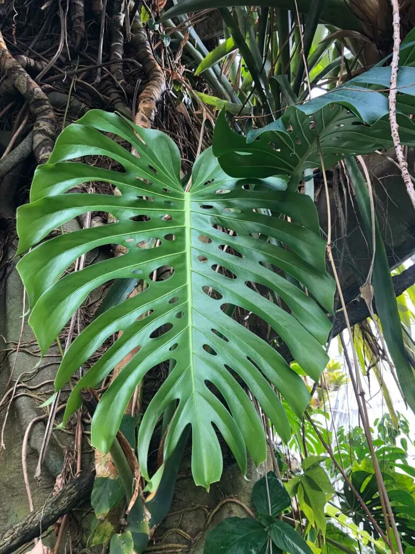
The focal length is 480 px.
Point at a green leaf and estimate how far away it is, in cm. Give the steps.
Location: (181, 290)
Opposite edges: (65, 130), (286, 440)
Apparent size = √((286 − 65)² + (440 − 130)²) = 381 px
True size ≈ 68.0 cm
Distance from the camera = focal length × true size / apparent size = 480 × 68.0 / 381 = 85.7 cm
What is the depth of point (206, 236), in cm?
94.2
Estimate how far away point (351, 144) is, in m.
0.843
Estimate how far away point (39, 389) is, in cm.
116.6
